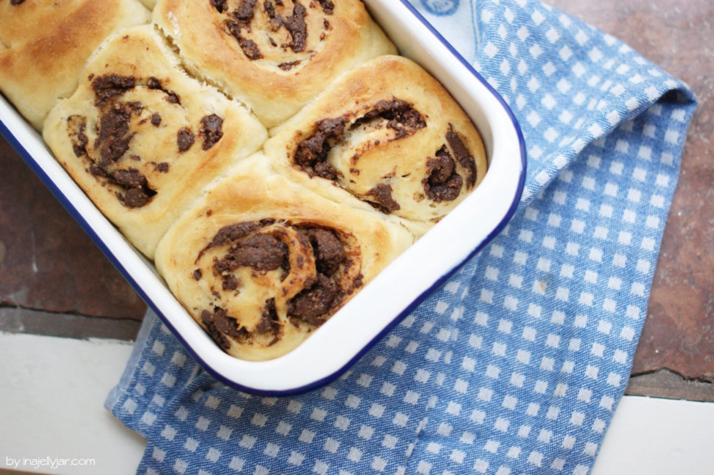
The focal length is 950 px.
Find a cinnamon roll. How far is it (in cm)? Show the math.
Position in the image: (271, 259)
Endpoints: (164, 276), (412, 237)
Apparent span = √((412 − 164)² + (276 − 237)²) = 251 px
Actual span ≈ 9.0 cm
Depth = focal length × actual span ÷ apparent span = 950 × 9.0 ÷ 251 = 34.1 cm
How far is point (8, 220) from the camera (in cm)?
42.1
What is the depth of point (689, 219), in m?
0.419
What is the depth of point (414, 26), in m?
0.353
